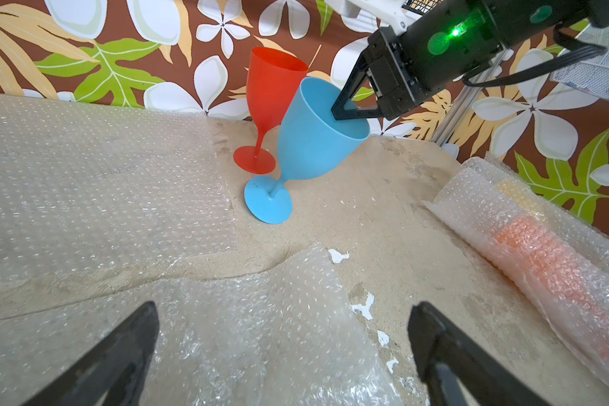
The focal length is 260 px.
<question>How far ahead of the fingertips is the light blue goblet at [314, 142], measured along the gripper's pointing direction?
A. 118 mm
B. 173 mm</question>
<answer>B. 173 mm</answer>
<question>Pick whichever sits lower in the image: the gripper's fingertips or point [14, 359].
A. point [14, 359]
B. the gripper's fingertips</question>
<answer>A. point [14, 359]</answer>
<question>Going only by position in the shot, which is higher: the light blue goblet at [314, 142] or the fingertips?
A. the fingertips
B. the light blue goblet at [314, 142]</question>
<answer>B. the light blue goblet at [314, 142]</answer>
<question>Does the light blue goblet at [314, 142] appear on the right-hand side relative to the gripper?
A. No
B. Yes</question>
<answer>B. Yes</answer>
